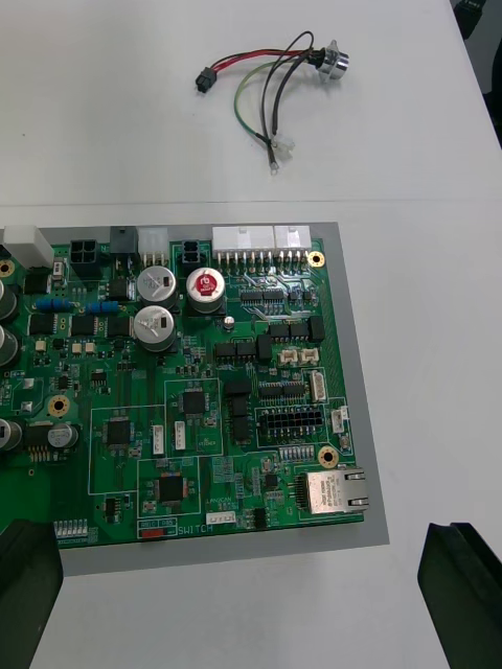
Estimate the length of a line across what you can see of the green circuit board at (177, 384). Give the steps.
Real size ≈ 13.8 cm
Edges: (172, 241), (183, 536)
Apparent size = √((183 − 172)² + (536 − 241)²) = 295 px
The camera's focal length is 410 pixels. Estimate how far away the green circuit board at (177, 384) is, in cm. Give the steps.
Distance from the camera = focal length × real size ÷ apparent size = 410 × 13.8 ÷ 295 = 19.2 cm
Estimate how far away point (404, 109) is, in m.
0.46
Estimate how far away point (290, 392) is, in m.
0.19
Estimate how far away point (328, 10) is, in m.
0.51
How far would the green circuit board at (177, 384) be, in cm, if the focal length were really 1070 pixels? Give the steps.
Distance from the camera = focal length × real size ÷ apparent size = 1070 × 13.8 ÷ 295 = 50.1 cm
